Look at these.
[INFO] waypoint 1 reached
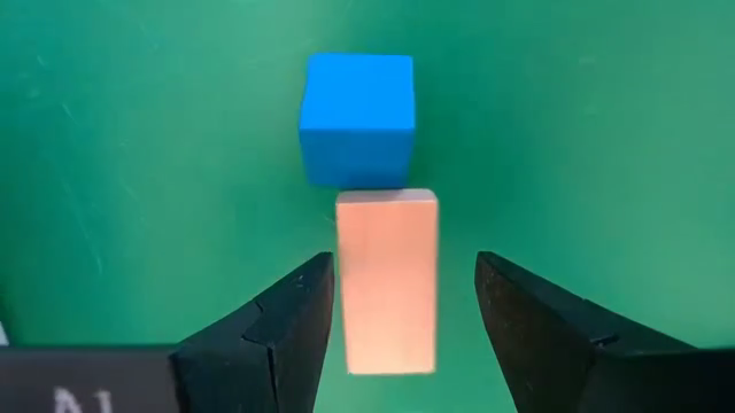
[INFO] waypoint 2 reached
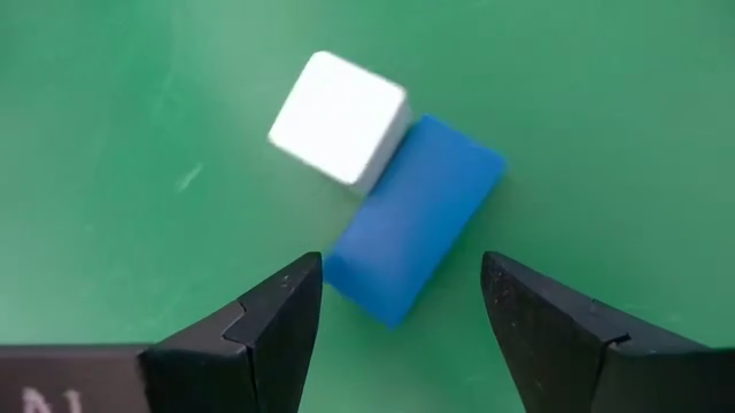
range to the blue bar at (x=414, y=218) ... 11.2cm.
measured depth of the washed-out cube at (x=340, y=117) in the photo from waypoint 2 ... 10.1cm.
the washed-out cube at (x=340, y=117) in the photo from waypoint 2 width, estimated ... 3.4cm.
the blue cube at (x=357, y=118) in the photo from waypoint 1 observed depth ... 9.6cm.
